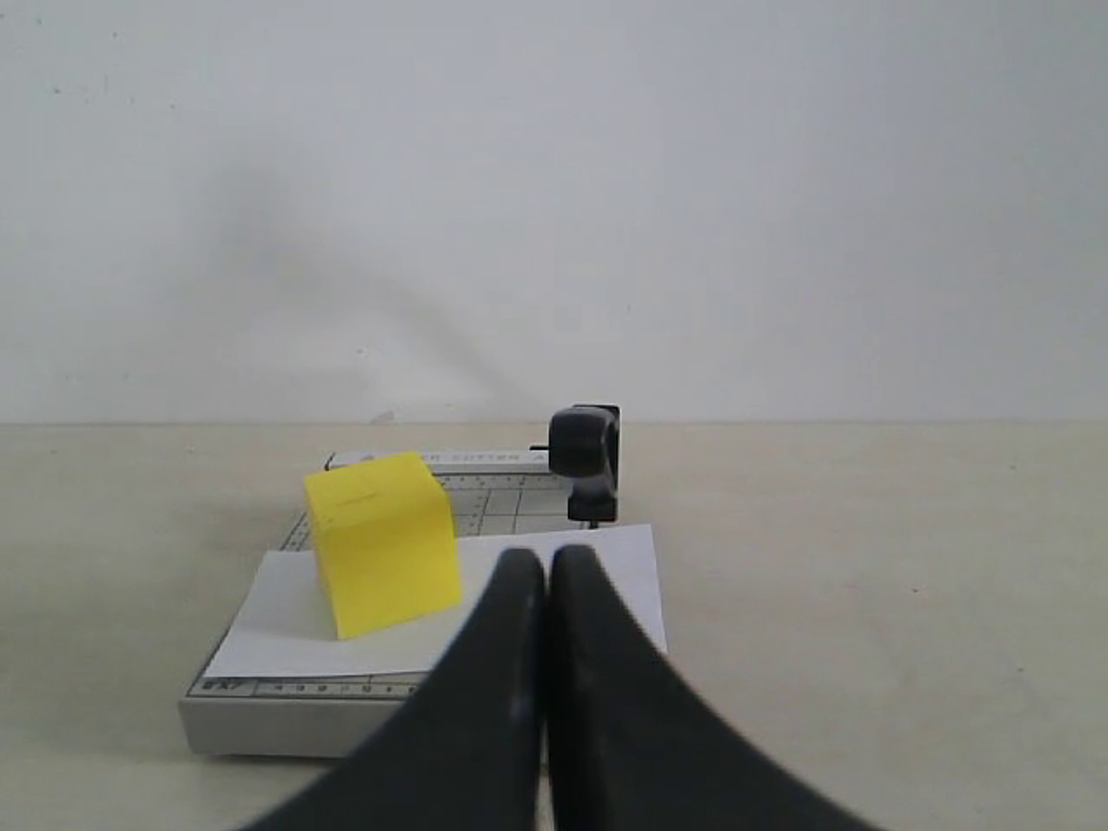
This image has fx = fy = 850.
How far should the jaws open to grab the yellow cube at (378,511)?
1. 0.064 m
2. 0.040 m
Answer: 1.
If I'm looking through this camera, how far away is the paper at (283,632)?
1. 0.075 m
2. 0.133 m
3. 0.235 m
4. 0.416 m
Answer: 4.
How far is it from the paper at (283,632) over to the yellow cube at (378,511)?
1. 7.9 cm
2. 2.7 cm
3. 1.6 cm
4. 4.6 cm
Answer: 1.
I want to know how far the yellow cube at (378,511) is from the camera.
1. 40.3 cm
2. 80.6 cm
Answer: 1.
